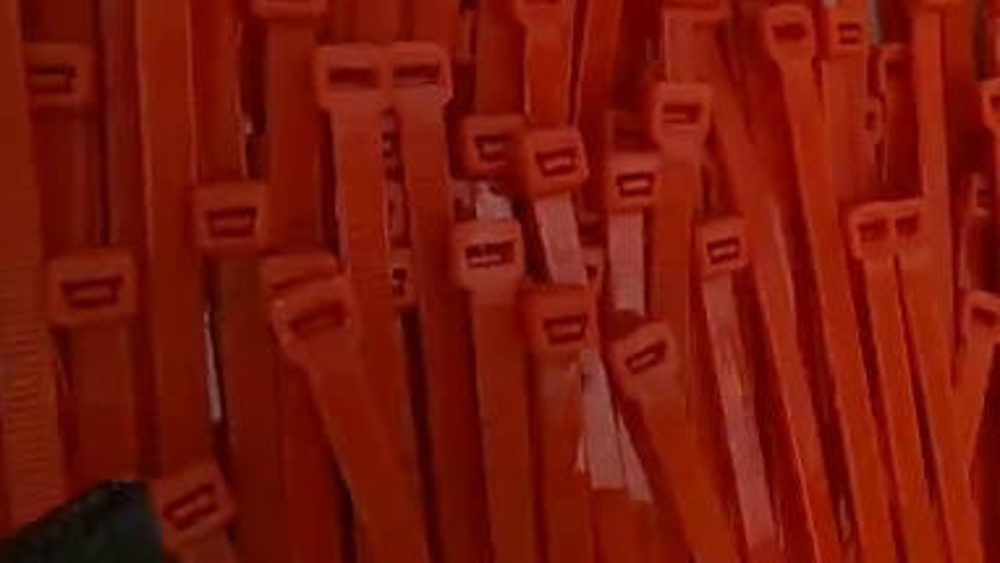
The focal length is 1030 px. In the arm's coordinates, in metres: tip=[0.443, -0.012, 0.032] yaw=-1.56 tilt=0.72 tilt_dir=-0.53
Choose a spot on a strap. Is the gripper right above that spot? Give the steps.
Strap: at (485, 260)
Spot straight below the gripper: (518, 461)
Offset right in the image ~ -0.005 m
Offset up in the image ~ 0.026 m
Image right, in the arm's axes = (cos(yaw), sin(yaw)) = (cos(-1.56), sin(-1.56)) = (0.011, -1.000)
Image up, in the arm's axes = (-sin(yaw), cos(yaw)) = (1.000, 0.011)
Move = offset right * image right + offset up * image up = -0.005 * (0.011, -1.000) + 0.026 * (1.000, 0.011) = (0.026, 0.005) m
Goal = tip + move = (0.443, -0.012) + (0.026, 0.005) = (0.469, -0.007) m
Length of the move = sqrt(0.026**2 + 0.005**2) = 0.026 m
Lined up (within 0.02 m)? 0.026 >= 0.02, so no
